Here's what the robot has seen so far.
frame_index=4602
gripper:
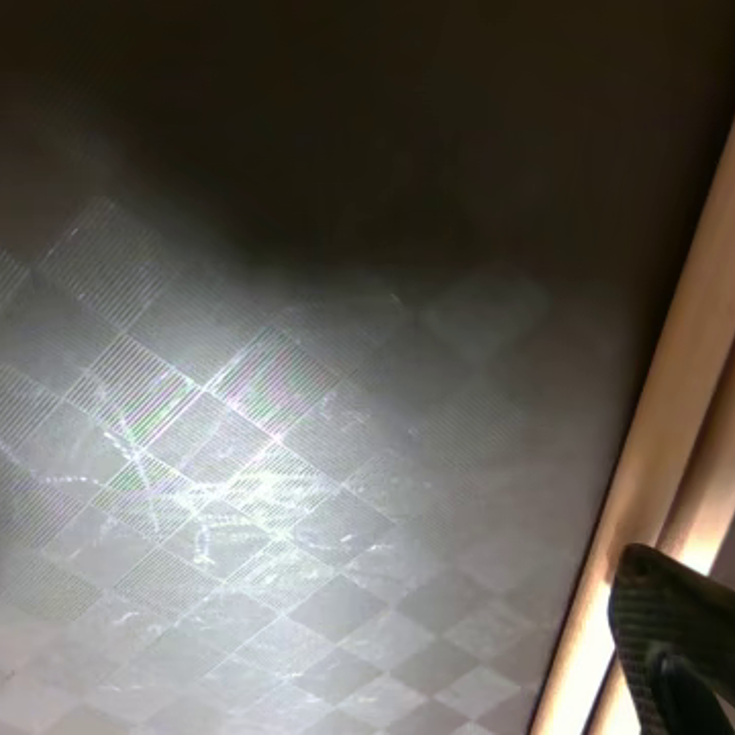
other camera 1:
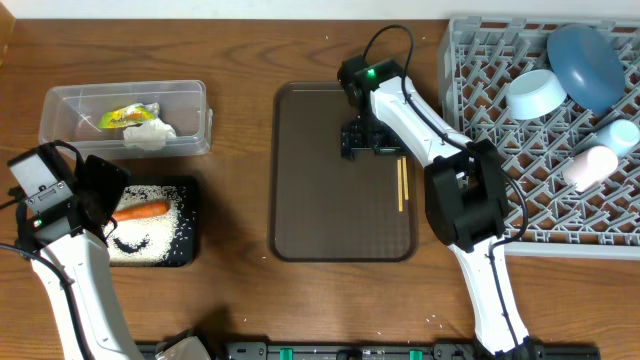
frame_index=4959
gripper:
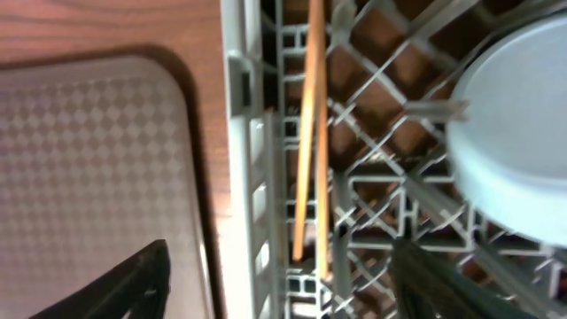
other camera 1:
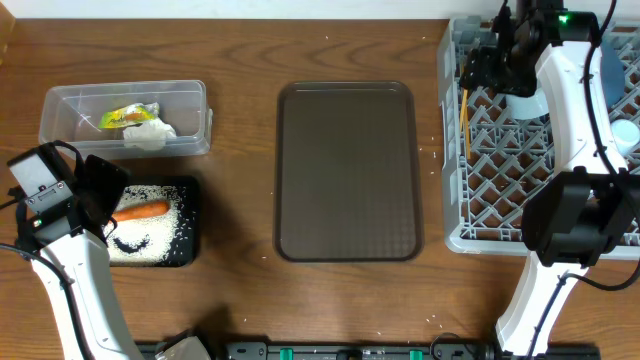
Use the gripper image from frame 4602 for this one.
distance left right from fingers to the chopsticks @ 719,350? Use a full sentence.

Lining my fingers up with the chopsticks @ 719,350 takes a sideways move of 5.7 cm to the right.

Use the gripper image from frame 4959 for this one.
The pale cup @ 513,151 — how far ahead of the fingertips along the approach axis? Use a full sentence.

The forward offset of the pale cup @ 513,151 from the gripper's fingertips along the approach axis is 5.0 cm.

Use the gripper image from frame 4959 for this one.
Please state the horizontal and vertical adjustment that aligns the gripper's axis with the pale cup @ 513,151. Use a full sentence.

The end effector points straight at the pale cup @ 513,151 after shifting 10.7 cm to the right and 1.9 cm up.

